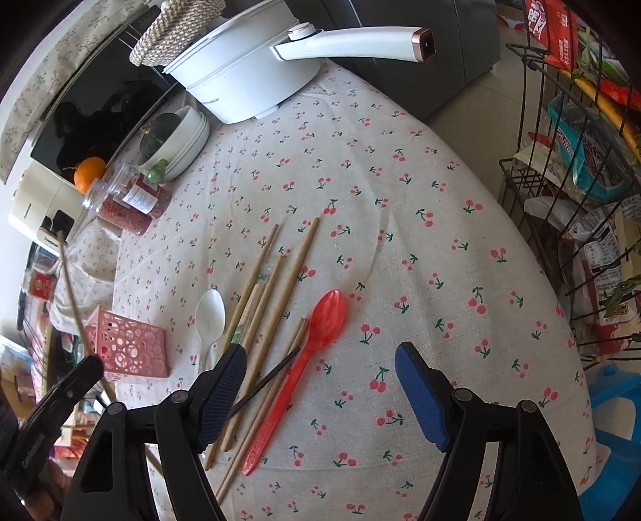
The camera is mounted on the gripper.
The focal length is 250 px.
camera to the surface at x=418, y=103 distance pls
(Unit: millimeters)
roughly 470 mm

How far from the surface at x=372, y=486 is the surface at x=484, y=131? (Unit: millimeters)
roughly 781 mm

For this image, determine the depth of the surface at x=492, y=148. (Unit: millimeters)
roughly 460 mm

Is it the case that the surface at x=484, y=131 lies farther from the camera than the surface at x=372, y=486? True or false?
true

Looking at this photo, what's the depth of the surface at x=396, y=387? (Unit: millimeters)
roughly 148 mm

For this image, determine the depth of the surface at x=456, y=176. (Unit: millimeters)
roughly 175 mm

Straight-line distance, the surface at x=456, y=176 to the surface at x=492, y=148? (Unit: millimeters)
roughly 507 mm

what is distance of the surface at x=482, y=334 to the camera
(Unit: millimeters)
roughly 134 mm

